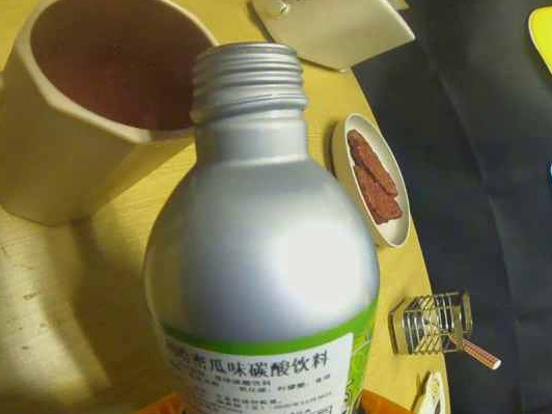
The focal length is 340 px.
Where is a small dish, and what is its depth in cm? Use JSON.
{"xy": [357, 118], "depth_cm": 43.2}
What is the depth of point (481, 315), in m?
0.651
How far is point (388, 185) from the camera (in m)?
0.474
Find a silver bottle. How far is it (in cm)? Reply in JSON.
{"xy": [259, 267], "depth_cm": 6.8}
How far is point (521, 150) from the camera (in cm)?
51.7
